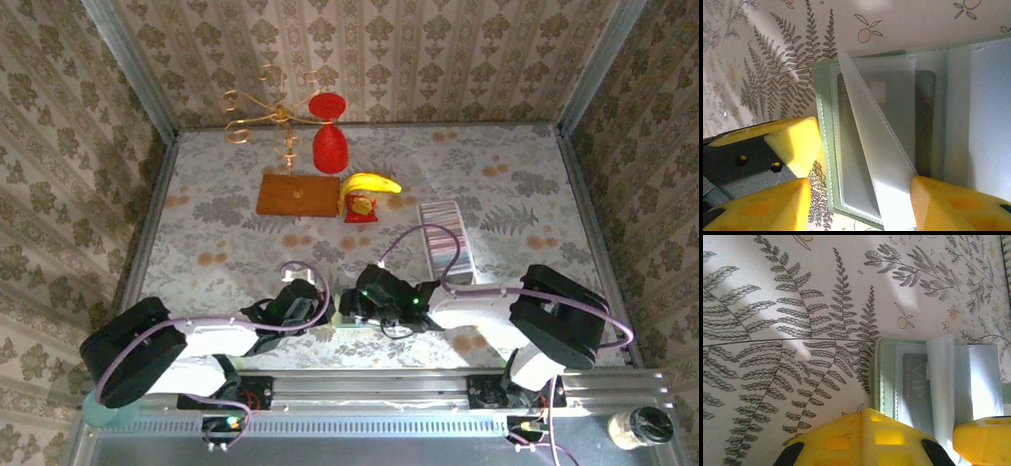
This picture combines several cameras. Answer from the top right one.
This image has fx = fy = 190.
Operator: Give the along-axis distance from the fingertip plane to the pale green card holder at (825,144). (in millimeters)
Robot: 38mm.
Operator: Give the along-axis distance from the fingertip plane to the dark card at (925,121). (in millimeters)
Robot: 10mm.
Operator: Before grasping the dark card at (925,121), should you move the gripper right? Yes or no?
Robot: Yes.
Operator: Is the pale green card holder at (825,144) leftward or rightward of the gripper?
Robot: Left.
